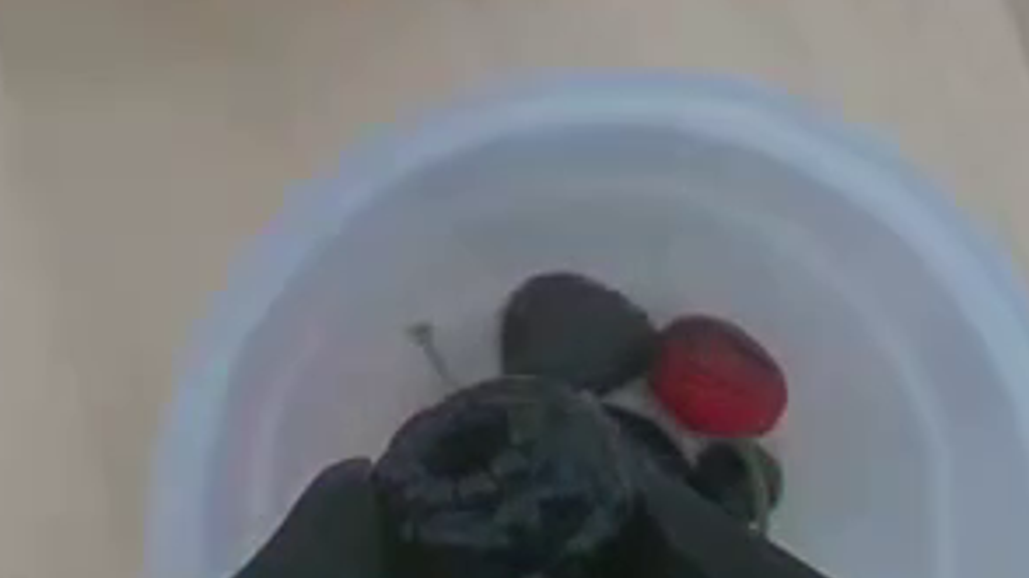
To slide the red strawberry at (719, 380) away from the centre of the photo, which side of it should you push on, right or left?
left

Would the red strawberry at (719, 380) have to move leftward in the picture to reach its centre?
yes

